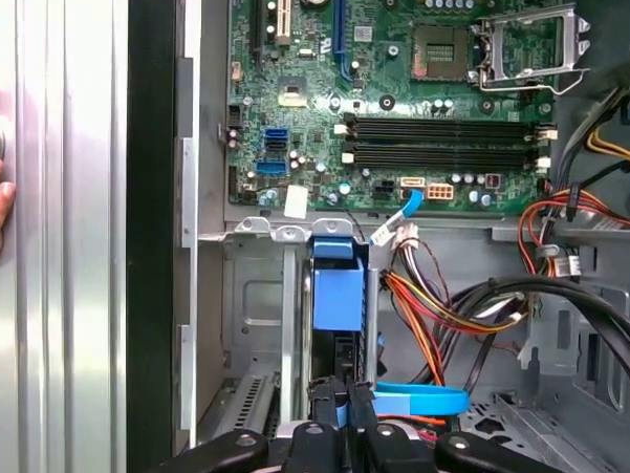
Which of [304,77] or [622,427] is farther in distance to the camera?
[304,77]

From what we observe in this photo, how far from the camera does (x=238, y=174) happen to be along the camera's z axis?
320 mm

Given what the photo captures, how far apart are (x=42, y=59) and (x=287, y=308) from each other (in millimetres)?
316

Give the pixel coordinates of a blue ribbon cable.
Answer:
(421, 398)

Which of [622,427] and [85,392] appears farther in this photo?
[85,392]

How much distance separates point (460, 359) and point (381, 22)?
0.27 metres

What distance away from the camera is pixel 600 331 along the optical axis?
8.90 inches

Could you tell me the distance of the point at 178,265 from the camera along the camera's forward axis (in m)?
0.17

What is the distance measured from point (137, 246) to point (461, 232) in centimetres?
25.0

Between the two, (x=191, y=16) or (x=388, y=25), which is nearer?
(x=191, y=16)

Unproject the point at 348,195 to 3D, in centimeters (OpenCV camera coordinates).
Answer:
(2.6, -3.1, 31.9)

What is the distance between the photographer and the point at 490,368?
0.34 m

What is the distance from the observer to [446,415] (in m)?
0.17

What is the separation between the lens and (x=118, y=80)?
1.102 feet

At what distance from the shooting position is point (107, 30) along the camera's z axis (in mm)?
335

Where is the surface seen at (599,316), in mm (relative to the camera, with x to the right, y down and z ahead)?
(159, 45, 230)

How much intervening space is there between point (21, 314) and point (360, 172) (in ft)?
1.00

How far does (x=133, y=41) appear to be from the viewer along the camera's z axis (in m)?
0.16
